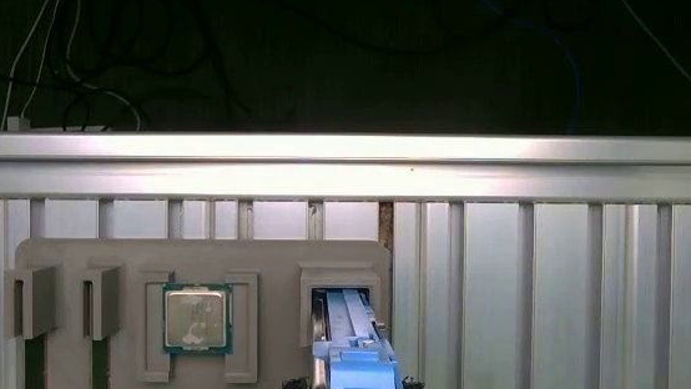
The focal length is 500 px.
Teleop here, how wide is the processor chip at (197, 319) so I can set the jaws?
3.5 cm.

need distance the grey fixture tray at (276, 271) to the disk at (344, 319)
8.9 cm.

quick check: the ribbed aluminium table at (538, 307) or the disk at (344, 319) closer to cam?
The disk.

